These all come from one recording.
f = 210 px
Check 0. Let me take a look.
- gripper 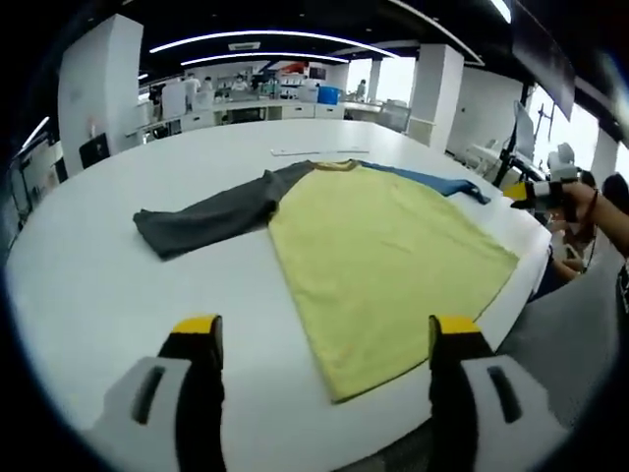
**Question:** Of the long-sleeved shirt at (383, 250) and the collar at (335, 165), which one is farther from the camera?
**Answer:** the collar

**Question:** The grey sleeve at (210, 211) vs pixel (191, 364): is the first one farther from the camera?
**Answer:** yep

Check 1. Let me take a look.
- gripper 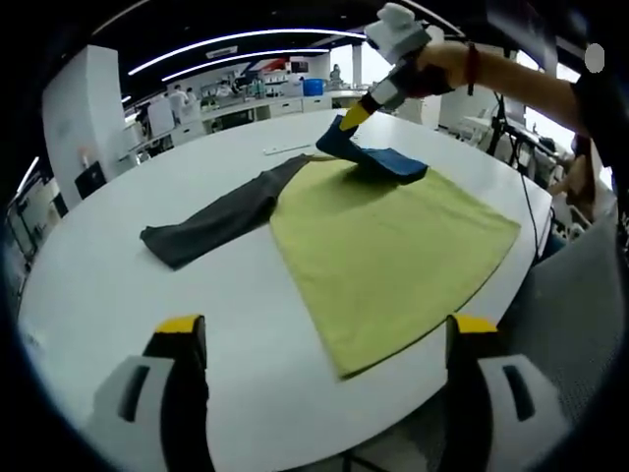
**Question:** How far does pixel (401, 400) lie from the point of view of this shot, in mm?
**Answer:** 118 mm

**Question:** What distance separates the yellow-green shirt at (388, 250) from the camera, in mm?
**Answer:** 241 mm

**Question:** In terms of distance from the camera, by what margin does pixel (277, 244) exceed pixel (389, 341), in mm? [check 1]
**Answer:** 101 mm

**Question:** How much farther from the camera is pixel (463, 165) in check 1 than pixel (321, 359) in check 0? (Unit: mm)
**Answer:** 305 mm

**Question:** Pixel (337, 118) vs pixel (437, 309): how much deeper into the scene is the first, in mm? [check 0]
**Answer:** 2191 mm

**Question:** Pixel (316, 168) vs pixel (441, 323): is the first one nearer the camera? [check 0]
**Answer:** nope

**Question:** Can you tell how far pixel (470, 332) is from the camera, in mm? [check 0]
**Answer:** 75 mm

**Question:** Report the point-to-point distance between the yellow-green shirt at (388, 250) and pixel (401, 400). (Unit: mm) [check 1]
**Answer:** 168 mm

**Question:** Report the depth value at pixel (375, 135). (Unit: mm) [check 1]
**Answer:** 632 mm

